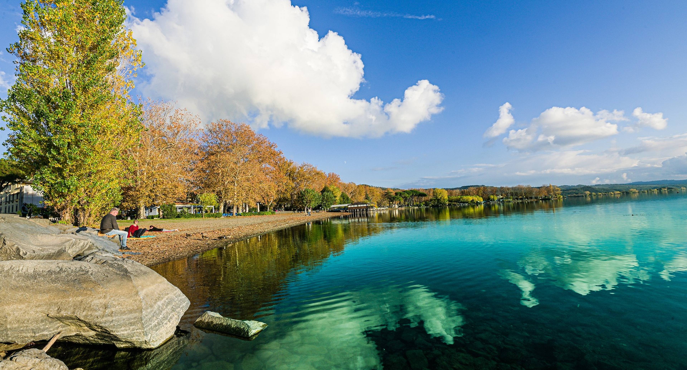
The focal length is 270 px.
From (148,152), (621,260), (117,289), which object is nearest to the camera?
(117,289)

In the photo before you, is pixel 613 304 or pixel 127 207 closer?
pixel 613 304

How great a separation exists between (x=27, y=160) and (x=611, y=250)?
38.1 m

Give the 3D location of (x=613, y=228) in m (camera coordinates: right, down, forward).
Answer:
(27.19, 4.33, 27.31)

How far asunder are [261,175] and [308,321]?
52.9 metres

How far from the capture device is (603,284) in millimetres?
10672

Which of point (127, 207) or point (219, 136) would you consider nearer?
point (127, 207)

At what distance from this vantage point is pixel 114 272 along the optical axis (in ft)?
21.9

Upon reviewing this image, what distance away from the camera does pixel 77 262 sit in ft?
22.0

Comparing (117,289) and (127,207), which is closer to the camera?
(117,289)

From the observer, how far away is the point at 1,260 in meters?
6.72

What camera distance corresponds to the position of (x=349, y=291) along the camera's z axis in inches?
427

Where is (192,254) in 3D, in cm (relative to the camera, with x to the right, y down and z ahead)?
(-977, 450, 1755)

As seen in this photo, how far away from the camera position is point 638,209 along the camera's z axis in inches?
1978

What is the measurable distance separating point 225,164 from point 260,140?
13.2 meters

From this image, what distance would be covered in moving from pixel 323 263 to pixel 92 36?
2259 centimetres

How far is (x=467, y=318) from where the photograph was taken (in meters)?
8.12

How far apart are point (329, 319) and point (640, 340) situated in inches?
309

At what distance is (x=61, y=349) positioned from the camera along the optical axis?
626cm

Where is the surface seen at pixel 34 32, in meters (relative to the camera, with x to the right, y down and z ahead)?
(-20.21, -10.02, 17.78)

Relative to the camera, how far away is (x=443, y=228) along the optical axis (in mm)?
34625

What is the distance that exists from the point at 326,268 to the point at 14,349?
1086 cm

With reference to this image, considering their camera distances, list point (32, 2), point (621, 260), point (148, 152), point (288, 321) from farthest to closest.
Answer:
point (148, 152) → point (32, 2) → point (621, 260) → point (288, 321)
